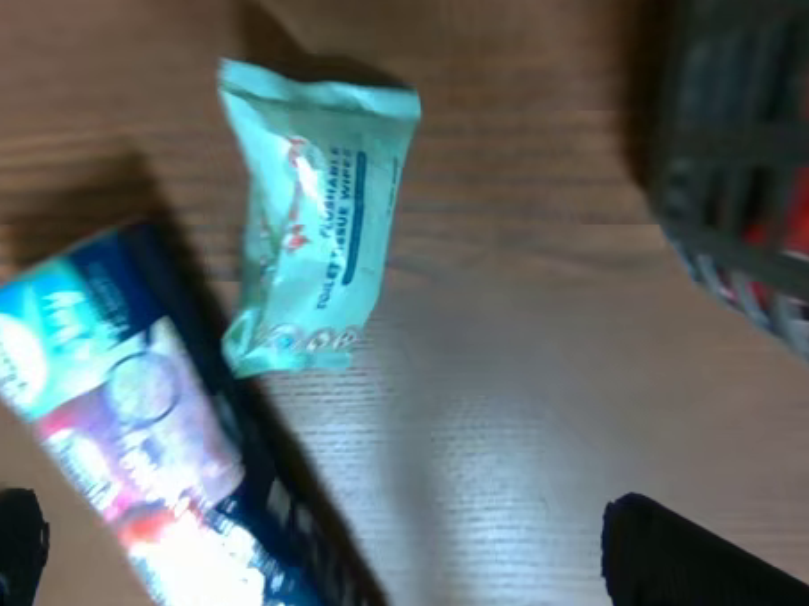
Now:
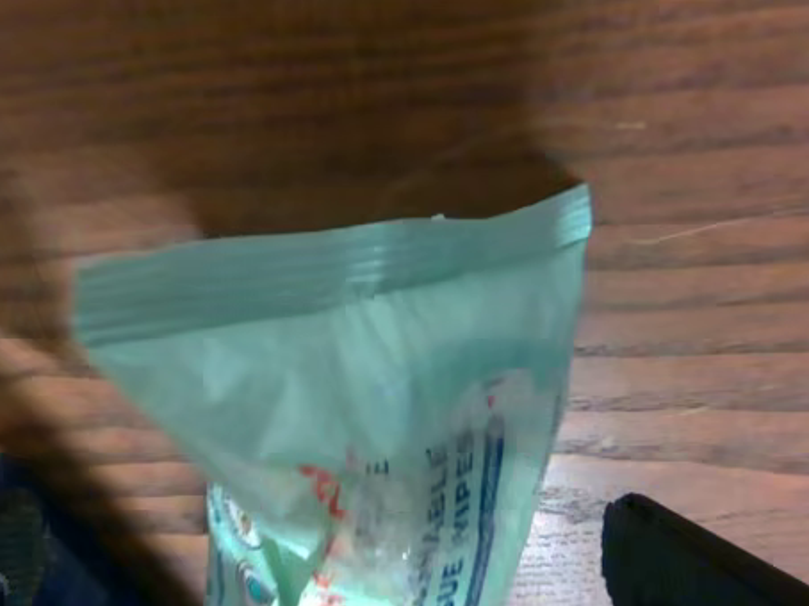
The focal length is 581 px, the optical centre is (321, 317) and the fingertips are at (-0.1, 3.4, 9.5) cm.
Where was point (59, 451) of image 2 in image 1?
[171, 224]
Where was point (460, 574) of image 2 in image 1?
[347, 216]
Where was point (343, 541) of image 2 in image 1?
[301, 183]
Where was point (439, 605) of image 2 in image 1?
[337, 227]
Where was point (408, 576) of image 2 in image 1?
[323, 201]
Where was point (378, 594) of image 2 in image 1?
[313, 218]
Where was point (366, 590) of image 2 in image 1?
[309, 218]
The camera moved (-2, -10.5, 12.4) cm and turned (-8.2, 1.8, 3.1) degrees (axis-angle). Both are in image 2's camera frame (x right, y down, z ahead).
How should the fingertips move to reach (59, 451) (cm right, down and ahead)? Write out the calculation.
Same point in image 1: (171, 224)
Lens distortion: small
Without the rotation = (171, 224) rotated by (8.2, -1.8, -3.1) degrees = (139, 144)
Disparity in y = 144 - 451 = -307 px
Pixels from centre = 144 - 317 = -173 px
Depth = (focal length · move down - pixels from centre · move ahead) / disparity = (581 · (-10.5) - (-173) · 12.4) / (-307) = (-6100.5 - (-2145.2)) / (-307) = -3955.3 / (-307) = 12.9 cm
Right of the camera = (x - centre x) · depth / focal length = (59 - 321) · 12.9 / 581 = -5.8 cm
Down from the camera = (y - centre y) · depth / focal length = (451 - 317) · 12.9 / 581 = 3.0 cm
Offset = (right, down, depth) - fingertips = (-5.8, 3.0, 12.9) - (-0.1, 3.4, 9.5) = (-5.7, -0.4, 3.4) cm
If I closed now, would that point be between the fingertips? no
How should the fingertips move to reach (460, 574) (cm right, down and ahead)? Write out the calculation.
Same point in image 1: (347, 216)
Lens distortion: small
Without the rotation = (347, 216) rotated by (8.2, -1.8, -3.1) degrees = (321, 127)
Disparity in y = 127 - 574 = -447 px
Pixels from centre = 127 - 317 = -190 px
Depth = (focal length · move down - pixels from centre · move ahead) / disparity = (581 · (-10.5) - (-190) · 12.4) / (-447) = (-6100.5 - (-2356)) / (-447) = -3744.5 / (-447) = 8.4 cm
Right of the camera = (x - centre x) · depth / focal length = (460 - 321) · 8.4 / 581 = 2.0 cm
Down from the camera = (y - centre y) · depth / focal length = (574 - 317) · 8.4 / 581 = 3.7 cm
Offset = (right, down, depth) - fingertips = (2.0, 3.7, 8.4) - (-0.1, 3.4, 9.5) = (2.1, 0.3, -1.1) cm
If I closed now, would that point be between the fingertips? maybe
